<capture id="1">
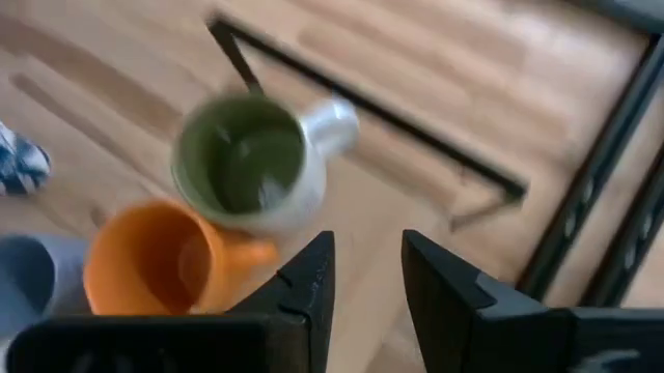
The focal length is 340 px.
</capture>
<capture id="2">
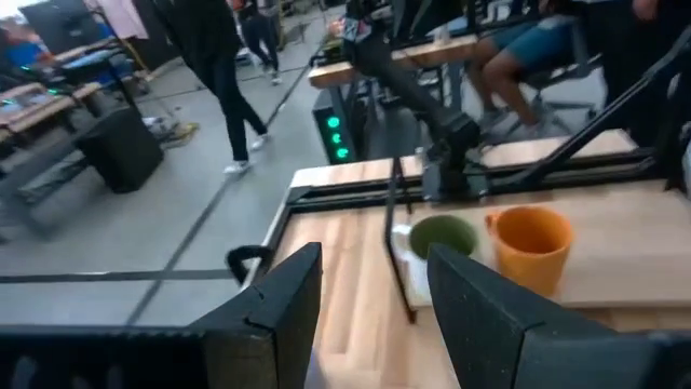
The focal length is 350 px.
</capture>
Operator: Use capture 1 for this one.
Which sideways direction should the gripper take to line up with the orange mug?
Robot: Left.
